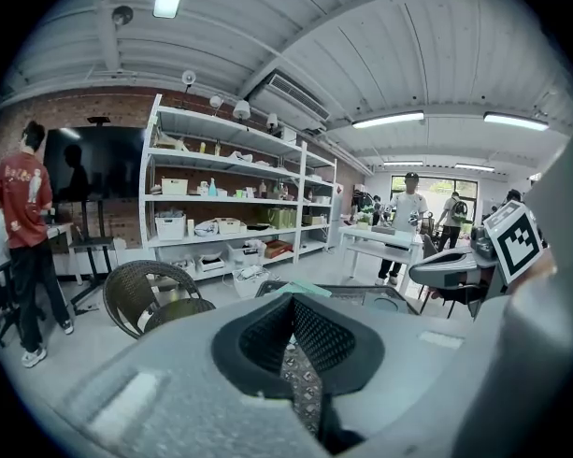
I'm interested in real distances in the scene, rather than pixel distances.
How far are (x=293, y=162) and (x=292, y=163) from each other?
0.027 metres

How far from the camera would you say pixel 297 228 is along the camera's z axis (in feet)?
7.289

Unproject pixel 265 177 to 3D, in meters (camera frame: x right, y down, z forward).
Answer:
(-0.344, -0.863, 2.251)

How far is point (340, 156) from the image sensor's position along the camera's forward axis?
365.5 centimetres

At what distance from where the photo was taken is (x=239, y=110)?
51.11 inches

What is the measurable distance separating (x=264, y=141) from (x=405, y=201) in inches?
80.16

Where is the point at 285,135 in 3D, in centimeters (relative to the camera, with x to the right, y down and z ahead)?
(-1.9, -133.8, 180.6)

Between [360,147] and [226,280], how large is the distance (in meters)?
4.693

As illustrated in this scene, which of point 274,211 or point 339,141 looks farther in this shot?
point 339,141

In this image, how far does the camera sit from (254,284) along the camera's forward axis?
4.621 feet

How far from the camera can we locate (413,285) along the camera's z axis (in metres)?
1.605

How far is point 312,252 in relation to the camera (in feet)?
9.387

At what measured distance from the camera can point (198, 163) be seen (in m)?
1.391

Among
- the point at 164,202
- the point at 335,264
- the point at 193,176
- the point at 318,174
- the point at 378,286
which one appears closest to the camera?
the point at 378,286

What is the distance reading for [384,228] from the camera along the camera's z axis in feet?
4.121

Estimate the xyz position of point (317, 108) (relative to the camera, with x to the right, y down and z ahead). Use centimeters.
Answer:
(50.0, -198.6, 186.9)

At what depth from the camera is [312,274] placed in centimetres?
200.7

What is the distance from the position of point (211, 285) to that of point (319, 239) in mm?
2318

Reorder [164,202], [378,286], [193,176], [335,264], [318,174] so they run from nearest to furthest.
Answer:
[378,286], [164,202], [193,176], [335,264], [318,174]

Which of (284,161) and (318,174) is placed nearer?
(284,161)

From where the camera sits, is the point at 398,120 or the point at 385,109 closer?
the point at 398,120

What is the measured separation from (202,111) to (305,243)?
9.214ft

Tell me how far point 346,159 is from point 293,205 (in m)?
2.730
